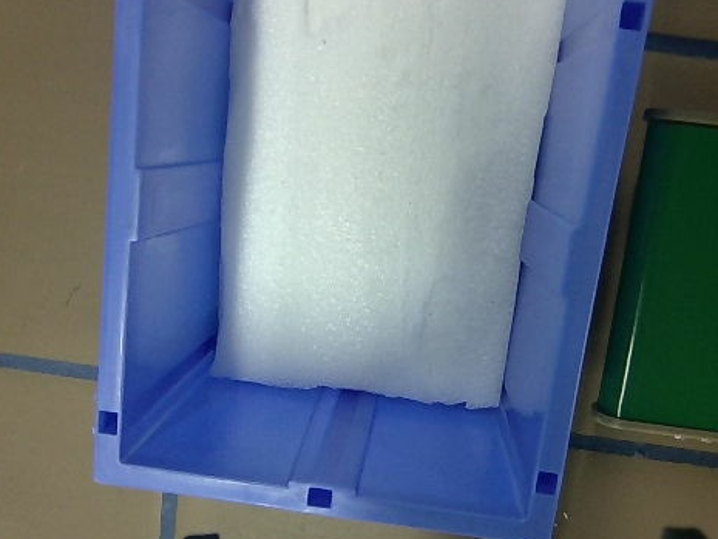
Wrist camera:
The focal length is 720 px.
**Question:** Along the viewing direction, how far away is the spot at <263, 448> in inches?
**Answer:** approximately 13.5 inches

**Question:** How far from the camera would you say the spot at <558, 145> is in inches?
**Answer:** approximately 13.3 inches

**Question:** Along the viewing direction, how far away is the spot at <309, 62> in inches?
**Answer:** approximately 15.1 inches

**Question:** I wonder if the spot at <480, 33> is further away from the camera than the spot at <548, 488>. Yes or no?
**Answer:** yes

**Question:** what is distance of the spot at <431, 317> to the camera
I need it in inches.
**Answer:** approximately 15.8 inches

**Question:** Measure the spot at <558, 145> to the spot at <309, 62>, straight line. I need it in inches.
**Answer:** approximately 5.5 inches

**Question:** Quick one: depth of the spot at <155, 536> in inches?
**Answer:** approximately 18.6 inches

